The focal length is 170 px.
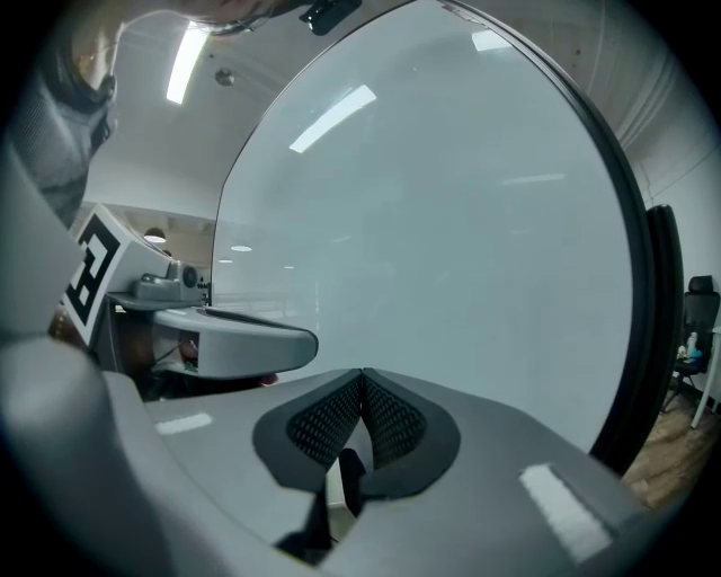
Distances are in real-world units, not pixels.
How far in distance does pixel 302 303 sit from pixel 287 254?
0.08 m

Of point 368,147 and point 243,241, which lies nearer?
point 368,147

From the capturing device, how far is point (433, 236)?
0.379ft

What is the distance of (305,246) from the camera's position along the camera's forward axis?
0.21 metres

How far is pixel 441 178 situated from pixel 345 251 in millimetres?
109

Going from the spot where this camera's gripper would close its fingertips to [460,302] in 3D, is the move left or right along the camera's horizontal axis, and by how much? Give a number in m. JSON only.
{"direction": "right", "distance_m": 0.071}

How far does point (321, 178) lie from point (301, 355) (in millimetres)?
206

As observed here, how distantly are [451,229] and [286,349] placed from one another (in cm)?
13.5

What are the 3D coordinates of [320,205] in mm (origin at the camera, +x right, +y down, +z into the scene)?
(-53, -100, 197)

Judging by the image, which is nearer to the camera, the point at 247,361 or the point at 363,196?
the point at 247,361

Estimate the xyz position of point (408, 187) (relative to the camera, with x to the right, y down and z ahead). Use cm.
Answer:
(3.7, -8.1, 12.6)

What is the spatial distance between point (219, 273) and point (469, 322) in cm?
84.6

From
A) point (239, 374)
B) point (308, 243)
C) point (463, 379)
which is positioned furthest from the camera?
point (308, 243)

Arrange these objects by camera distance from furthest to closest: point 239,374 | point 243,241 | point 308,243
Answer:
point 243,241 > point 308,243 > point 239,374

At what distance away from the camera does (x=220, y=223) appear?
25.31 inches

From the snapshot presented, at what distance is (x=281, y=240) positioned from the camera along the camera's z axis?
25.6 centimetres

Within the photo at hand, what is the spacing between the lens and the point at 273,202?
0.920ft

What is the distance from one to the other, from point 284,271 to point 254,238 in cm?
17.0

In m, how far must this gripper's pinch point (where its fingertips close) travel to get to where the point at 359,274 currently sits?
0.08

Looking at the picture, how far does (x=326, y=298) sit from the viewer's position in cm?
19.0

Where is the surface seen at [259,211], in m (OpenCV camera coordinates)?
(-0.226, -0.163, 0.321)

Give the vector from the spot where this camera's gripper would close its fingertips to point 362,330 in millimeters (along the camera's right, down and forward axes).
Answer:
(6, -11, 51)

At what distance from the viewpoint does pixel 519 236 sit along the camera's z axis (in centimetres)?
7.9

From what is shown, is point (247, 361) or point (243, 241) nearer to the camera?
point (247, 361)

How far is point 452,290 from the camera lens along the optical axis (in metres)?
0.11

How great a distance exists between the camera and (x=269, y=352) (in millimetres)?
90

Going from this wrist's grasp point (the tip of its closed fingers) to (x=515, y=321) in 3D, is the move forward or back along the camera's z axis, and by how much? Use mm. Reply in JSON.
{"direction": "back", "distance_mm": 26}
